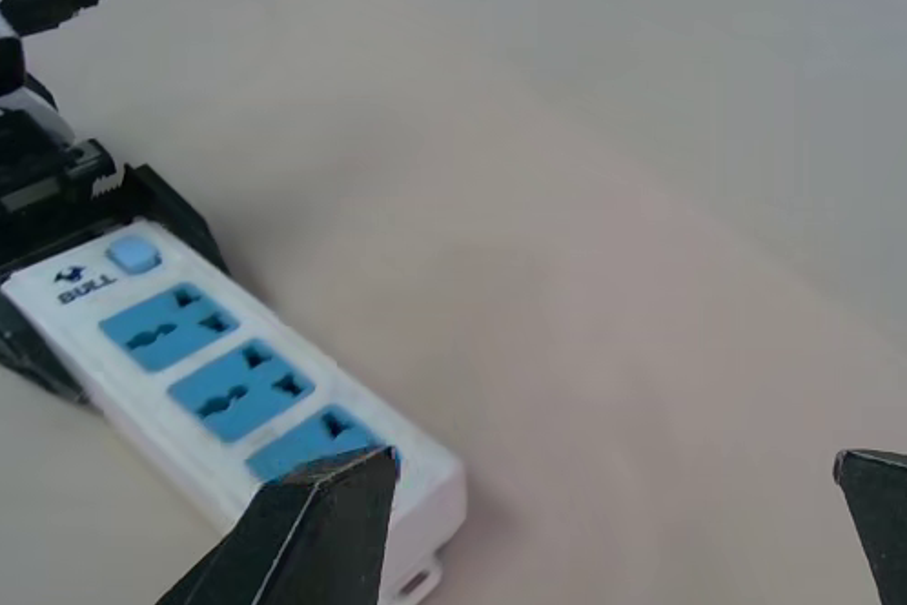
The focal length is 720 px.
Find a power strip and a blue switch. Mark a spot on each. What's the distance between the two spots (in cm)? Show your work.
Power strip: pixel (219, 392), depth ≈ 22.3 cm
Blue switch: pixel (130, 254), depth ≈ 25.8 cm
Offset across the image ≈ 7.1 cm
Depth offset = 25.8 − 22.3 = 3.5 cm
Distance = √(offset across the image² + depth offset²) = √(7.1² + 3.5²) = 7.9 cm
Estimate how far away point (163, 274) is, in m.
0.258
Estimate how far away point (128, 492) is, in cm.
23.8
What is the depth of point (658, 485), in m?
0.254
